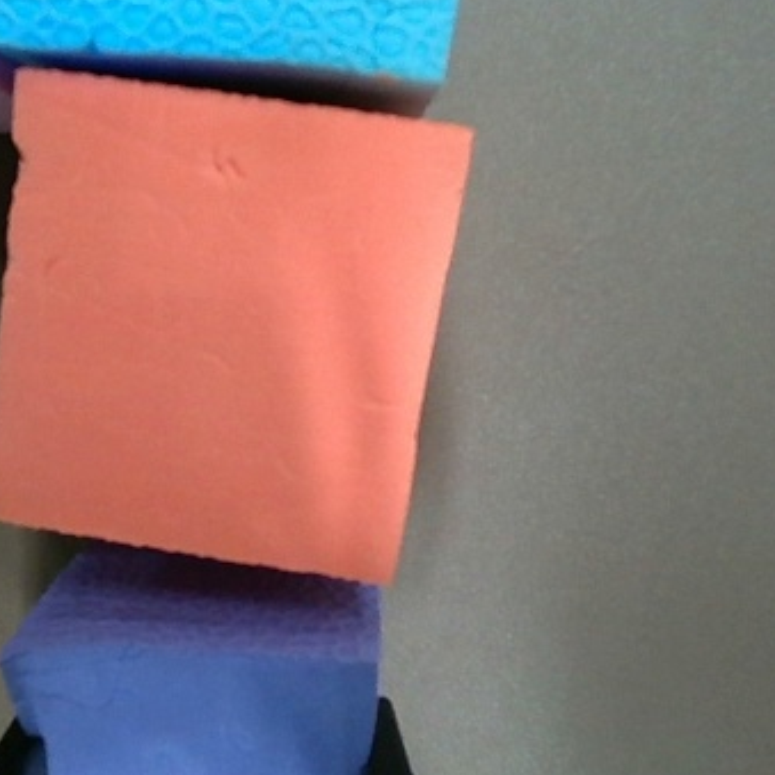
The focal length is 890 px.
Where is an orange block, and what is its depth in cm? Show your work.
Position in the image: (229, 259)
Endpoints: (182, 552), (246, 97)
Size in the image = √((246 - 182)² + (552 - 97)²) = 459 px
Real size ≈ 6.0 cm
Distance = focal length × real size / size in the image = 890 × 6.0 / 459 = 11.6 cm
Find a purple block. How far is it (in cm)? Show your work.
Position in the image: (195, 693)
Endpoints: (49, 760), (364, 760)
Size in the image = 364 - 49 = 315 px
Real size ≈ 4.9 cm
Distance = focal length × real size / size in the image = 890 × 4.9 / 315 = 13.8 cm
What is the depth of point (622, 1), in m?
0.155
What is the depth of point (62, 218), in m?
0.114
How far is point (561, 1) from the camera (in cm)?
15.6
